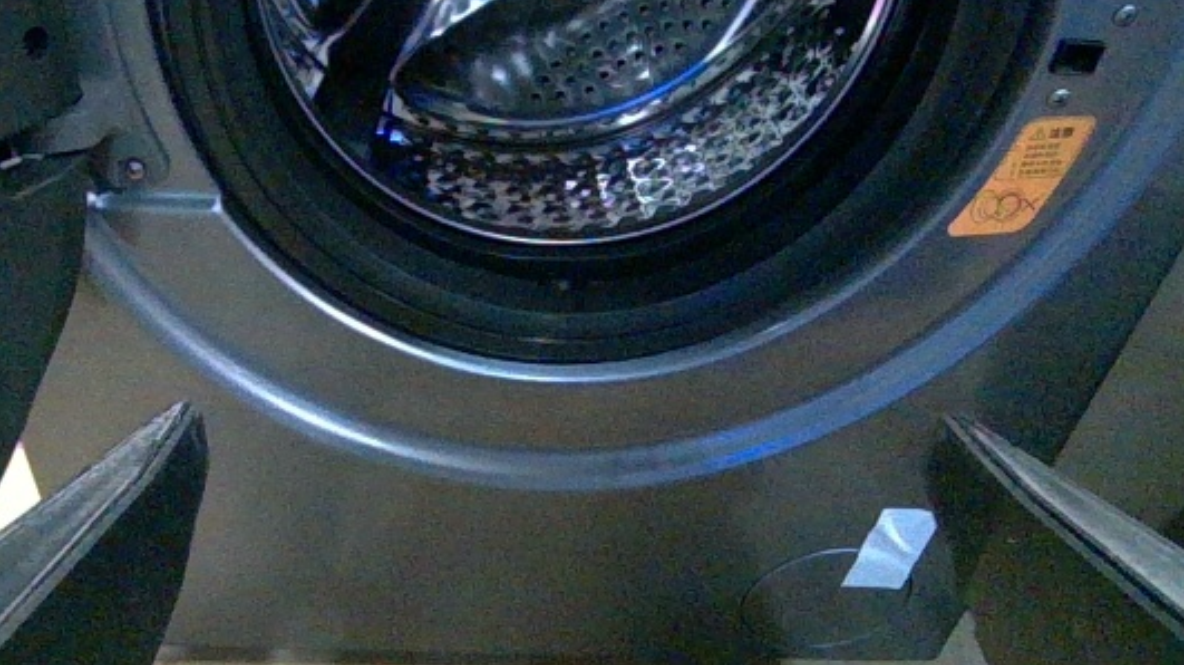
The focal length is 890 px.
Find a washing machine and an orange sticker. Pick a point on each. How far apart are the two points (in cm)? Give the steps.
Washing machine: at (739, 201), depth ≈ 50.7 cm
Orange sticker: at (1046, 148), depth ≈ 39.7 cm
Difference in the image plane ≈ 10.8 cm
Depth difference = 50.7 - 39.7 = 11.0 cm
Straight-line distance = √(difference in the image plane² + depth difference²) = √(10.8² + 11.0²) = 15.4 cm
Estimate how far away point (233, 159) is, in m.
0.42
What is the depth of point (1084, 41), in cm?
36.8
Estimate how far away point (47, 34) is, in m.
0.34
